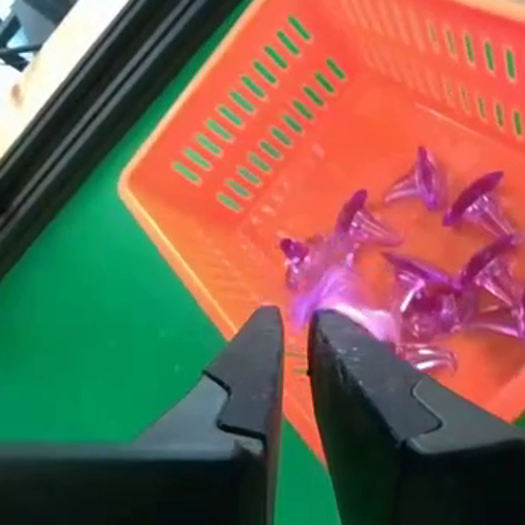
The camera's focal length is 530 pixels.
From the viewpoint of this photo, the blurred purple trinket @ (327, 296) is eight inches away.
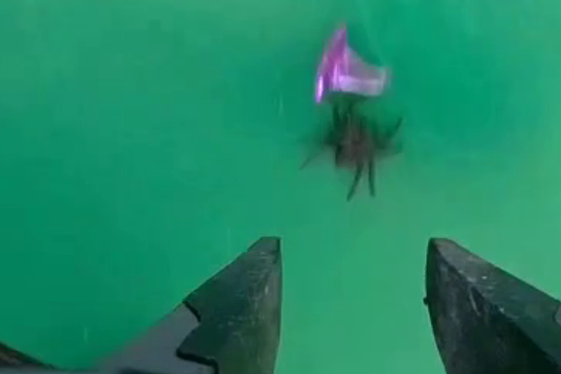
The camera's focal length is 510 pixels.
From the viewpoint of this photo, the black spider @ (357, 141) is six inches away.
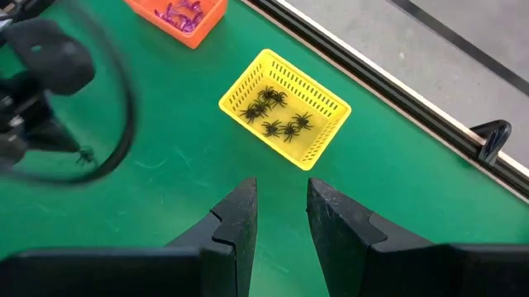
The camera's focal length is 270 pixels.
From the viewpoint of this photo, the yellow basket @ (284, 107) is seventeen inches away.
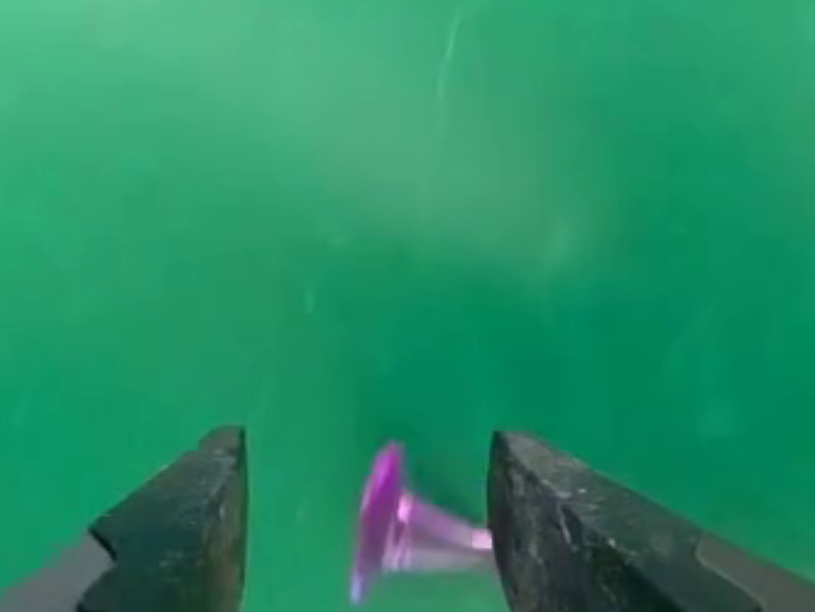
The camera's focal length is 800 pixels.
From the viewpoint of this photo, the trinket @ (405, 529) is five inches away.
